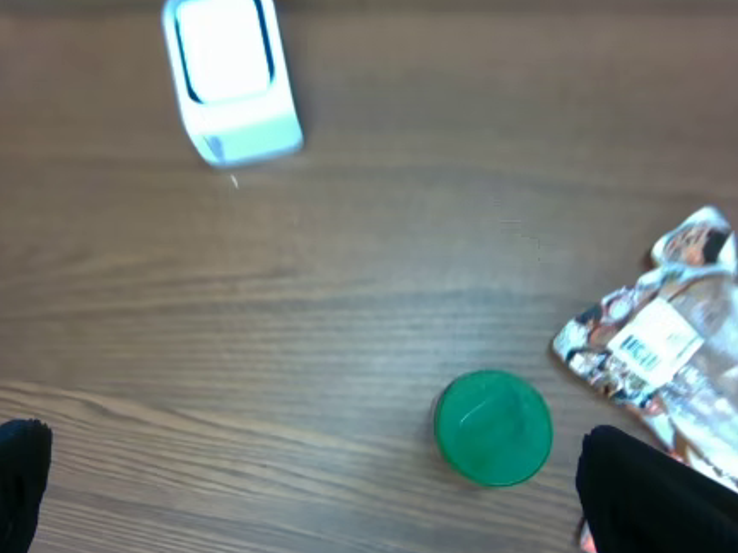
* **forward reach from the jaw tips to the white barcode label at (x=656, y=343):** 9 inches.
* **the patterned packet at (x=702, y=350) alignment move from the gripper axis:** Right by 10 inches, down by 5 inches.
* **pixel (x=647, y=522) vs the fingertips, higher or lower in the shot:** Lower.
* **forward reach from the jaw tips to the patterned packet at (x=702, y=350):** 9 inches.
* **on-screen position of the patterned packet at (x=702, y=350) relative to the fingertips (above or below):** Above.
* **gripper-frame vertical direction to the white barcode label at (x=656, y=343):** Down.
